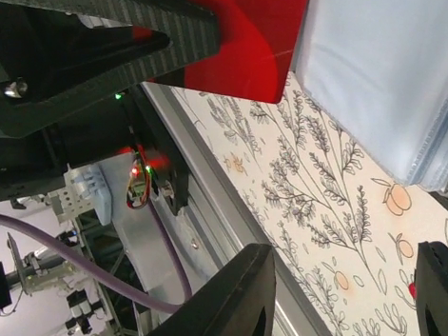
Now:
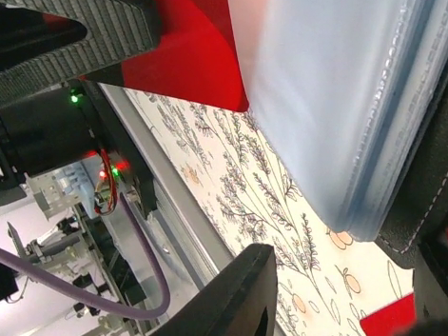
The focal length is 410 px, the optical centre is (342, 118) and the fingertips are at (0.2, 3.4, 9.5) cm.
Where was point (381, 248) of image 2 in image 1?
[445, 208]
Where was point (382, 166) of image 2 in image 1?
out of view
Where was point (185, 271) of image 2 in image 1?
[212, 266]
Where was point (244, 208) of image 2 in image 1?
[293, 191]
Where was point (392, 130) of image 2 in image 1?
out of view
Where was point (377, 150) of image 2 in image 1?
out of view
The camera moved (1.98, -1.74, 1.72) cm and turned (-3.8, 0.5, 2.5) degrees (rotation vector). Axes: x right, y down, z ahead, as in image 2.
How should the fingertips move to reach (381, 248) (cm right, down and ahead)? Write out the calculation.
Match in image 1: (445, 208)
Lens distortion: small
Without the rotation = (445, 208) rotated by (3.8, -0.5, -2.5) degrees = (443, 175)
Shift in y = 175 - 248 = -73 px
Pixels from centre = 175 - 118 = 57 px
Depth = (focal length * move down - pixels from centre * move ahead) / shift = (410 * (-1.74) - 57 * 1.72) / (-73) = (-713.4 - 98.04) / (-73) = -811.44 / (-73) = 11.1 cm
Right of the camera = (x - centre x) * depth / focal length = (381 - 342) * 11.1 / 410 = 1.1 cm
Down from the camera = (y - centre y) * depth / focal length = (248 - 118) * 11.1 / 410 = 3.5 cm
Offset = (right, down, depth) - fingertips = (1.1, 3.5, 11.1) - (0.2, 3.4, 9.5) = (0.9, 0.1, 1.6) cm
Would the fingertips close on that exact spot? maybe
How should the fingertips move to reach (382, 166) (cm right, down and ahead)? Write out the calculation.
Match in image 1: out of view, so can't triangulate
Depth by eye ~ 8.4 cm
Right of the camera = (x - centre x) * depth / focal length = (382 - 342) * 8.4 / 410 = 0.8 cm
Down from the camera = (y - centre y) * depth / focal length = (166 - 118) * 8.4 / 410 = 1.0 cm
Offset = (right, down, depth) - fingertips = (0.8, 1.0, 8.4) - (0.2, 3.4, 9.5) = (0.6, -2.4, -1.1) cm
Would the fingertips close on that exact spot? no
